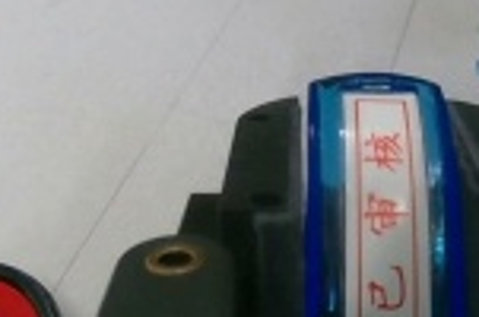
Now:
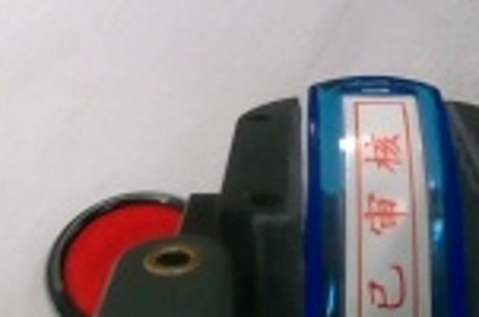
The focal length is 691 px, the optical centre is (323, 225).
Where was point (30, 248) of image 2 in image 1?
out of view
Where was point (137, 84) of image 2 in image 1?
out of view
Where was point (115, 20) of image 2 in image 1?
out of view
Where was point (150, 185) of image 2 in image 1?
out of view
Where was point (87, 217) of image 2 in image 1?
out of view
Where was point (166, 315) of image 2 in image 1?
on the gripper
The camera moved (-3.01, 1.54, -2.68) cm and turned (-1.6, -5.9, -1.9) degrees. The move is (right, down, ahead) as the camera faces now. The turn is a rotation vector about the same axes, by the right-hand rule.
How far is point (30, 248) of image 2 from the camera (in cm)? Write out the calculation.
Match in image 1: out of view, so can't triangulate
Estimated depth ~ 27.4 cm
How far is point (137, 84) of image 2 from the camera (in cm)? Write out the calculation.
Match in image 1: out of view, so can't triangulate
Estimated depth ~ 33.3 cm
